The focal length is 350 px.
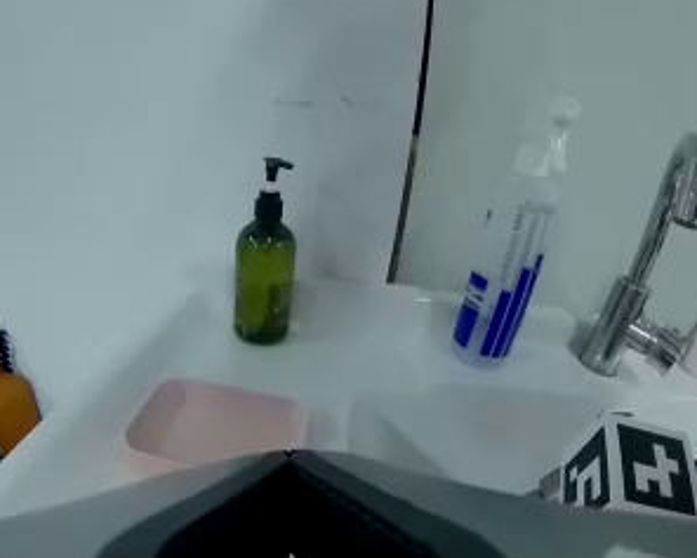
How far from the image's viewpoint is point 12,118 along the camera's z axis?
0.347 m

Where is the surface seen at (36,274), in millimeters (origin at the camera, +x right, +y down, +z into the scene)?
(-486, -9, 430)

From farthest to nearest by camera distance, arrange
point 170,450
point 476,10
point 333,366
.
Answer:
1. point 476,10
2. point 333,366
3. point 170,450

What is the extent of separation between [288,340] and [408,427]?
6.16 inches

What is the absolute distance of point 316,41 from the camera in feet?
1.080

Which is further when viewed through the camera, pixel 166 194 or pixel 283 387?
pixel 166 194

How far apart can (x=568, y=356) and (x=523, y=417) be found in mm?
141

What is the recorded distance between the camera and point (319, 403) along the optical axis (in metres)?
0.290

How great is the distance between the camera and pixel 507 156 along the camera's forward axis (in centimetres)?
52.2

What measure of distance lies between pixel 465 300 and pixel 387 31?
28.4 centimetres

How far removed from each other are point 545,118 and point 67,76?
68.0 cm

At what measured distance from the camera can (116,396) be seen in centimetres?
21.6

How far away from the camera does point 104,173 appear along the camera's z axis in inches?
14.83

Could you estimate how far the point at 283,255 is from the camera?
33.4 cm

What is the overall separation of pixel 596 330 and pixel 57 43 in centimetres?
75.1

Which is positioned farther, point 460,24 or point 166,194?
point 460,24

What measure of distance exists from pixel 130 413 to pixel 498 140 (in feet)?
1.890

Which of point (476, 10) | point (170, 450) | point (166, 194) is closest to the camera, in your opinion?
point (170, 450)

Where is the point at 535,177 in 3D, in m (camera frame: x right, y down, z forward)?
(0.157, -0.083, 0.281)

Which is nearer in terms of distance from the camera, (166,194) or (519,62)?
(166,194)

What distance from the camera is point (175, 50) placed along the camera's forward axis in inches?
12.93

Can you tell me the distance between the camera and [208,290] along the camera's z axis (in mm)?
407

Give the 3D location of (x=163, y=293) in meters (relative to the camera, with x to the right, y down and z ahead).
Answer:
(-0.245, 0.019, 0.432)
